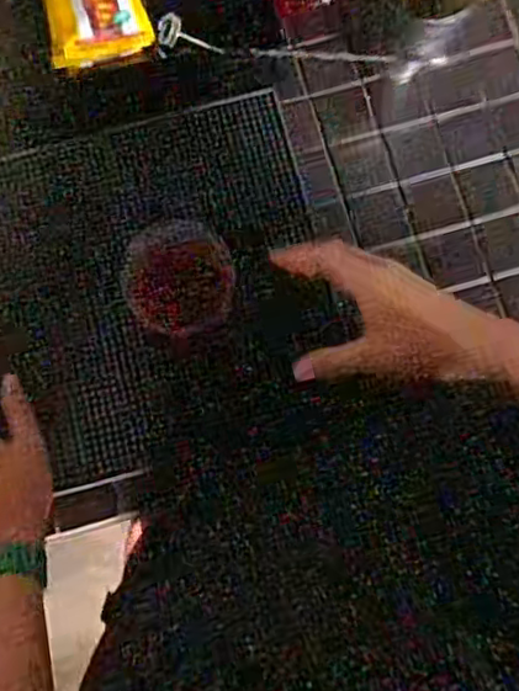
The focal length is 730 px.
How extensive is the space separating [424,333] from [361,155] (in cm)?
20.6

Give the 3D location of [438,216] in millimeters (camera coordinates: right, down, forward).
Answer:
(159, -117, 646)

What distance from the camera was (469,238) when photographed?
648 millimetres

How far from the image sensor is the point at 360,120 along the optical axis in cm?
64.3

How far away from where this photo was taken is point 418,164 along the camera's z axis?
0.645 meters

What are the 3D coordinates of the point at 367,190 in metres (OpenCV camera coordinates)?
(0.097, -0.141, 0.644)

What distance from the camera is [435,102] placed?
25.26 inches

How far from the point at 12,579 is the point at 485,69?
56.8 cm

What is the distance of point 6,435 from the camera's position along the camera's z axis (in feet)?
1.880

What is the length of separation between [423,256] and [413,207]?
0.045 m

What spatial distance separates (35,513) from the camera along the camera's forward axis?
55.9 centimetres

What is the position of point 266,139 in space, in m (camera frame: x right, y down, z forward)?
(0.007, -0.185, 0.632)

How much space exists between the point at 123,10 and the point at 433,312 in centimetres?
33.0

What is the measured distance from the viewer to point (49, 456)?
587mm

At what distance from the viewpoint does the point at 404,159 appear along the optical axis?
64.6cm

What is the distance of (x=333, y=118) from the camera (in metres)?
0.640

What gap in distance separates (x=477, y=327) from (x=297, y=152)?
23.5 cm

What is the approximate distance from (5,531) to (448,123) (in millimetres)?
494
